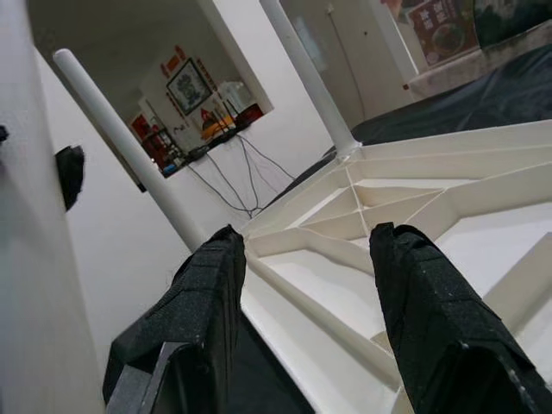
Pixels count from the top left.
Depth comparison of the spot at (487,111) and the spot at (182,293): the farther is the spot at (487,111).
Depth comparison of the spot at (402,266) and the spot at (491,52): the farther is the spot at (491,52).
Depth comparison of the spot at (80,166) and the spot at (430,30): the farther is the spot at (430,30).
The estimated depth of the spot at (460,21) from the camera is 95.2 centimetres.
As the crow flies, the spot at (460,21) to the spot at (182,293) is 114.1 centimetres.
